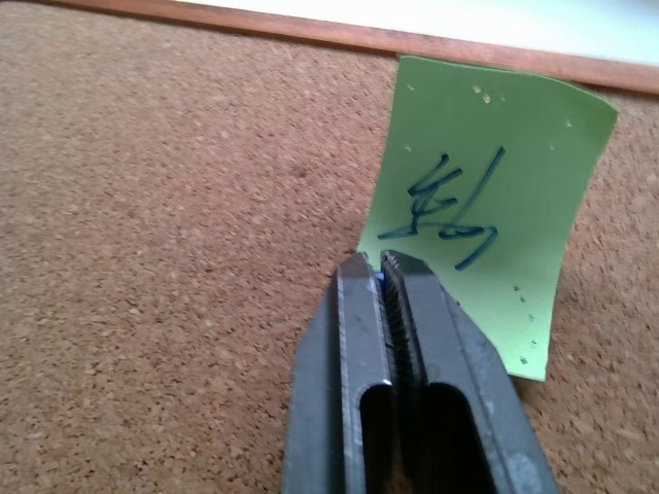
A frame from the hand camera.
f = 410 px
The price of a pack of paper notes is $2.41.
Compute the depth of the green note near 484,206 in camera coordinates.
107 mm
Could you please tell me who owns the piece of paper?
Sorry, the photo can't show that.
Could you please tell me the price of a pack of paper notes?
A pack of paper notes costs $2.41.
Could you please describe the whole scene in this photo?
A green paper note with dark handwritten marks rests against a brown, speckled cork surface. Dark gripper jaws reach in from the bottom of the view, close to the note. A reddish-brown wooden edge runs along the top, with a bright pale area beyond it.
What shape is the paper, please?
Roughly rectangular, with slightly curled edges.
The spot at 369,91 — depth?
157 mm
